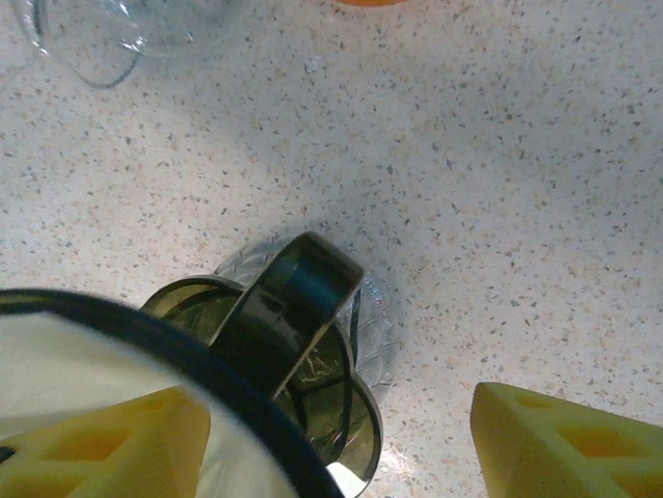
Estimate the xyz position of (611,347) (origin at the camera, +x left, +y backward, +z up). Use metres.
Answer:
(-0.146, -0.210, -0.049)

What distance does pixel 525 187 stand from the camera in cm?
21.2

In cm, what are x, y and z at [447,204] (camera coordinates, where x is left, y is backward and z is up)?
(-6.1, -21.8, 2.6)

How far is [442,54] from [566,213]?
0.106m

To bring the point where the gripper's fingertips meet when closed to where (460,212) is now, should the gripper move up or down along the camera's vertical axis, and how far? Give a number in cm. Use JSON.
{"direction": "up", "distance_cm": 5.7}

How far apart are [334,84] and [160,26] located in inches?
4.30

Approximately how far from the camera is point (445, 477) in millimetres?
224

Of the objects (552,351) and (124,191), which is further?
(124,191)

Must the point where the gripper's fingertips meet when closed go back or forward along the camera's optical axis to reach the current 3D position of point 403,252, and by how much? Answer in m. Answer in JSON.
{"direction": "forward", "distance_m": 0.129}

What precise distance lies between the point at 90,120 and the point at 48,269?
0.096 metres

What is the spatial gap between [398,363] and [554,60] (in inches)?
7.05

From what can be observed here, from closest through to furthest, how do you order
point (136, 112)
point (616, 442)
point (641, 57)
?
point (616, 442)
point (641, 57)
point (136, 112)

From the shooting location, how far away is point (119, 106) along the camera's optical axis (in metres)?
0.240

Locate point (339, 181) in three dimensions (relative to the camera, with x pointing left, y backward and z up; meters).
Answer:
(-0.003, -0.225, 0.040)

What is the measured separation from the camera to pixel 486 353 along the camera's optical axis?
0.218m

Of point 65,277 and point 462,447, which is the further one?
point 65,277

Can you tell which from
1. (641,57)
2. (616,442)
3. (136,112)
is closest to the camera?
(616,442)

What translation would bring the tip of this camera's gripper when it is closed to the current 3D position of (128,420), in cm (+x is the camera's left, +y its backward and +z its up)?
(3.8, 2.0, 0.4)

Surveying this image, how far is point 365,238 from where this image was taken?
224 mm

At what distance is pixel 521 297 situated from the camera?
0.704 feet

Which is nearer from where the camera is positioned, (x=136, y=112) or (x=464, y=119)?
(x=464, y=119)

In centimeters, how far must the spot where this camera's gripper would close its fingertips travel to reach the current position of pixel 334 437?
4.1

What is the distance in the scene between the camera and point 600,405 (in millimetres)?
212

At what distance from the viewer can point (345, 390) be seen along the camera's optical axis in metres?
0.126

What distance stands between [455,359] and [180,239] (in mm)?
171

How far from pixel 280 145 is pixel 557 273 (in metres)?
0.165

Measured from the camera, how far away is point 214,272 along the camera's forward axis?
0.236m
